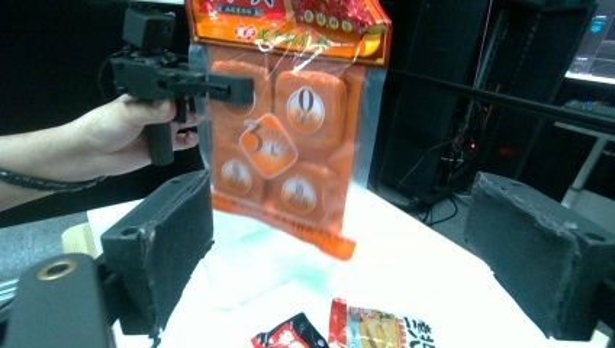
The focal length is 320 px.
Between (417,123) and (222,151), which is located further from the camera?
(417,123)

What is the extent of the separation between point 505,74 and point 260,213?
187.7 centimetres

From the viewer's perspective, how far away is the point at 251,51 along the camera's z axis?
268 millimetres

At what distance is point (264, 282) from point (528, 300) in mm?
387

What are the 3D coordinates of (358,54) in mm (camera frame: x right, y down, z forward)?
(41, -94, 248)

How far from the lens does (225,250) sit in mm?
497

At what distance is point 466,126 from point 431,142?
481 millimetres

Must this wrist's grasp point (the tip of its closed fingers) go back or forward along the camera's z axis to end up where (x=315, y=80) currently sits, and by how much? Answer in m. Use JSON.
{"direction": "forward", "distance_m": 0.140}

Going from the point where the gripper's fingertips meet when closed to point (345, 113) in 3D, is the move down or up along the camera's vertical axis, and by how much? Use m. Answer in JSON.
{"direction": "up", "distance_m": 0.056}

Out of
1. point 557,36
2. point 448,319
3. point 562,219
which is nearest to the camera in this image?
point 562,219

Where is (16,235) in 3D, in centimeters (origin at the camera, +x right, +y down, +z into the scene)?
(-126.8, 27.3, 137.0)

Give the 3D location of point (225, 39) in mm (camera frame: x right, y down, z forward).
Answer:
(-70, -115, 272)

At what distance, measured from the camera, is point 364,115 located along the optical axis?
0.263 m

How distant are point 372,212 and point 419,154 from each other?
1.114 meters

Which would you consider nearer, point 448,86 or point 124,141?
point 124,141

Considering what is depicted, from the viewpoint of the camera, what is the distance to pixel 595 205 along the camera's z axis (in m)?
1.388

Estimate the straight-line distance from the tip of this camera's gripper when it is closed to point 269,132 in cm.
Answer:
17.7

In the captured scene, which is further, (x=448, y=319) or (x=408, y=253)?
(x=408, y=253)

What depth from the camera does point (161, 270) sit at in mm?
69

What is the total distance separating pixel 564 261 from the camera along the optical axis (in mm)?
63

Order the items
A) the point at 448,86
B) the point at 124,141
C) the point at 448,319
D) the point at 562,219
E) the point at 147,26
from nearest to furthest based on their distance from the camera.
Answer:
the point at 562,219 < the point at 147,26 < the point at 124,141 < the point at 448,319 < the point at 448,86

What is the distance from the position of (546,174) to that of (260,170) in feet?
6.227

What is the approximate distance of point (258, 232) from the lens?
21.44 inches

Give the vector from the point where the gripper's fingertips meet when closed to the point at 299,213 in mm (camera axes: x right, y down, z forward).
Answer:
(-16, 32, 185)

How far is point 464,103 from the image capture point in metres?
1.822

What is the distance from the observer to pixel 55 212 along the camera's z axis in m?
1.282

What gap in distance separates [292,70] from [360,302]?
12.82 inches
